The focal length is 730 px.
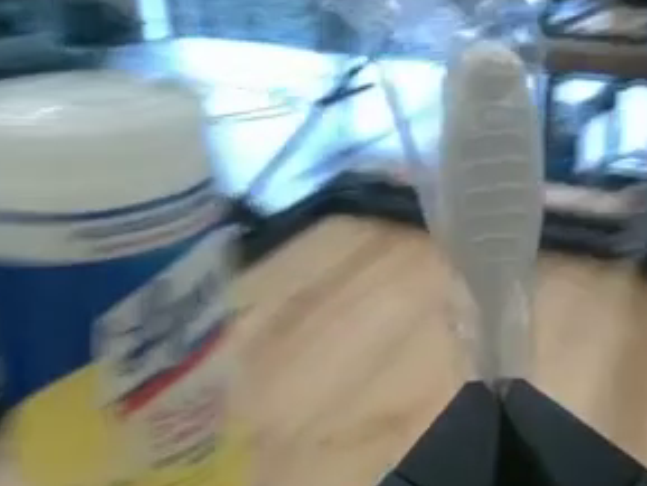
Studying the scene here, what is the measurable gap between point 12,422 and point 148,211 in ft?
0.395

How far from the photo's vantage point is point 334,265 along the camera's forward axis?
0.657 metres

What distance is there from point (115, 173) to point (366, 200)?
502mm

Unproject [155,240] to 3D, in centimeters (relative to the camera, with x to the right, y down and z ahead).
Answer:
(-6.3, 0.0, 29.4)

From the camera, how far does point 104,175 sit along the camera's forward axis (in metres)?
0.279

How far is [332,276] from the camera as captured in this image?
63.7cm

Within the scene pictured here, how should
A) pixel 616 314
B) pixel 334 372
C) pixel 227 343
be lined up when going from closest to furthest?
pixel 227 343
pixel 334 372
pixel 616 314

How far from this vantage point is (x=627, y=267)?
0.629 m

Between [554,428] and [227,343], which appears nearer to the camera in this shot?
[554,428]

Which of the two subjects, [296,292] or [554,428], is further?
[296,292]

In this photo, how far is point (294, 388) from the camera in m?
0.483

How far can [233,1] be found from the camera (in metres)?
5.292

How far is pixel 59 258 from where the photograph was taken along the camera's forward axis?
285 mm

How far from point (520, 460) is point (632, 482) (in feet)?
0.054

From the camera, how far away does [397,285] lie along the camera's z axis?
0.613 metres

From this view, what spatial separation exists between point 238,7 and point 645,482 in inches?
217.15

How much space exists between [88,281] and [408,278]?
14.73 inches

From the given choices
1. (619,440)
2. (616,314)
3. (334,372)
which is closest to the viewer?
(619,440)

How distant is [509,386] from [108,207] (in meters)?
0.213

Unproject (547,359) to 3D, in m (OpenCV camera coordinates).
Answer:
(0.160, 0.083, 0.498)

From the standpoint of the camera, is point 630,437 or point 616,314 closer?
point 630,437

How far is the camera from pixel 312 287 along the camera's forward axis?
61.6cm

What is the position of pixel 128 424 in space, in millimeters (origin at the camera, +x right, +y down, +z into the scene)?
(-80, 77, 316)
